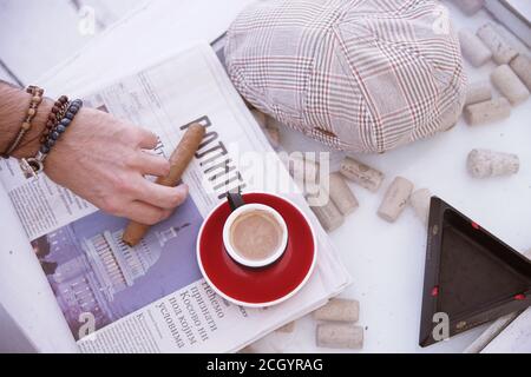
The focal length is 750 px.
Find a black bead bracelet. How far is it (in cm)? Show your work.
Position in the image: (50, 141)
Endpoints: (25, 174), (80, 100)
Size in the image = sqrt((80 - 25)^2 + (174 - 100)^2) = 92 px
True size: about 9.5 cm
Depth = focal length * true size / size in the image = 750 * 9.5 / 92 = 77.4 cm
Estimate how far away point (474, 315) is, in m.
0.779
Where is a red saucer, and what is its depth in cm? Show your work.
Position in the image: (262, 277)
Endpoints: (200, 265), (315, 250)
Size in the image = sqrt((315 - 200)^2 + (265 - 250)^2) = 116 px
True size: about 11.8 cm
Depth = focal length * true size / size in the image = 750 * 11.8 / 116 = 76.3 cm
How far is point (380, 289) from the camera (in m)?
0.820
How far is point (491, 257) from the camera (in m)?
0.804
